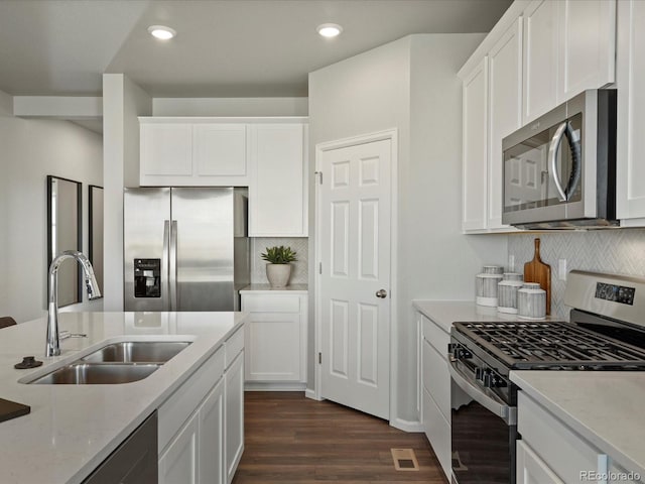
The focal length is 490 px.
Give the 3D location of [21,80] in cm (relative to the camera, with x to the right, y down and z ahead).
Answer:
(-269, -145, 440)

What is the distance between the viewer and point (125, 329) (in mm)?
2354

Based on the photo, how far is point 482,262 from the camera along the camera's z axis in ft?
11.0

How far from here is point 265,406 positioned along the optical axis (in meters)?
3.87

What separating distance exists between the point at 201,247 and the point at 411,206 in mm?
1790

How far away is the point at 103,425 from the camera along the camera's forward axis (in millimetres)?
1147

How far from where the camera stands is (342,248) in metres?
3.84

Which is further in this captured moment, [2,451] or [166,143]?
[166,143]

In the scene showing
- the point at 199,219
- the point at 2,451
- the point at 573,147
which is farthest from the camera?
the point at 199,219

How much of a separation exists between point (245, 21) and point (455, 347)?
2.40 meters

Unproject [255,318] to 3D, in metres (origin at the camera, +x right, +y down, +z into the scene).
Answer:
(-0.58, 0.66, 4.26)

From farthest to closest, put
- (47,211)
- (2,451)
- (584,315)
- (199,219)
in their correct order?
(47,211), (199,219), (584,315), (2,451)

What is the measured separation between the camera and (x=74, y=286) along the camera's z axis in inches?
225

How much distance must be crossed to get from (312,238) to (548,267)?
191 centimetres

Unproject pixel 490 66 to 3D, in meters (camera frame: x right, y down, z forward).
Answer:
(0.93, -0.97, 2.72)

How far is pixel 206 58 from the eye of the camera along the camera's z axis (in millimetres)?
3850

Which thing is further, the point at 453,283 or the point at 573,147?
the point at 453,283

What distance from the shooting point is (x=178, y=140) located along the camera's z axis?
446 cm

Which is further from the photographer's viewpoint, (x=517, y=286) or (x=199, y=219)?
(x=199, y=219)

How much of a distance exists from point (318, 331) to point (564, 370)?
2633 mm

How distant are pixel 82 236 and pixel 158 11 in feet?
11.7

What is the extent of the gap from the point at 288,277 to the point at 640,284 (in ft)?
10.4

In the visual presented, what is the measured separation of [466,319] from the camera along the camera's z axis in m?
2.62
